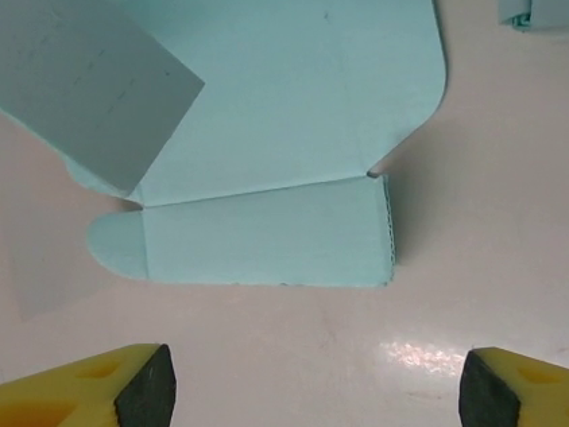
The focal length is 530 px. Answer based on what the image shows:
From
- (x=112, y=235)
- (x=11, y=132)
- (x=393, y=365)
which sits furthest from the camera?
(x=11, y=132)

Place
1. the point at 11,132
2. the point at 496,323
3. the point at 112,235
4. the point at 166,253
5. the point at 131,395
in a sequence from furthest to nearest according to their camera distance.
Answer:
the point at 11,132 > the point at 112,235 > the point at 166,253 > the point at 496,323 > the point at 131,395

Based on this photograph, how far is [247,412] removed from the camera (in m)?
0.271

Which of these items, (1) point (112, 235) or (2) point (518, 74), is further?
(1) point (112, 235)

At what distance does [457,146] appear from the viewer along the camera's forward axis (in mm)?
167

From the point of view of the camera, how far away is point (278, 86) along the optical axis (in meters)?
0.209

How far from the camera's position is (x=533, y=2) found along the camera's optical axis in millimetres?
105

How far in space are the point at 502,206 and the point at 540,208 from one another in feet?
0.037

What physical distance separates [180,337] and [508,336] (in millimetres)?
180

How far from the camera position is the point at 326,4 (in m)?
0.185

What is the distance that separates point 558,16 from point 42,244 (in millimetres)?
360

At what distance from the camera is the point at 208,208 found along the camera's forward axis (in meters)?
0.254

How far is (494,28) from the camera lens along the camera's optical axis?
150 millimetres

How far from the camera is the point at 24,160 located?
1.203ft

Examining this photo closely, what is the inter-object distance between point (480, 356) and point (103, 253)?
277mm

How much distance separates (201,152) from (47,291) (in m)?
0.209

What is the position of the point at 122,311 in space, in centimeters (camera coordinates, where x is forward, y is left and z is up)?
(32.7, 9.7, -5.9)

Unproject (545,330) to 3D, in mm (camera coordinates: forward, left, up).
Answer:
(163, -81, -36)

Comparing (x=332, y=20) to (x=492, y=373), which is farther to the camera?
(x=332, y=20)

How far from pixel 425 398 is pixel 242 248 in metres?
0.100

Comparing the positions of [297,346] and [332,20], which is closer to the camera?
[332,20]

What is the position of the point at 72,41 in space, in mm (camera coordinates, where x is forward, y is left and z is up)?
(129, 52, 42)

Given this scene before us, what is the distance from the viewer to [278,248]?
0.753 ft
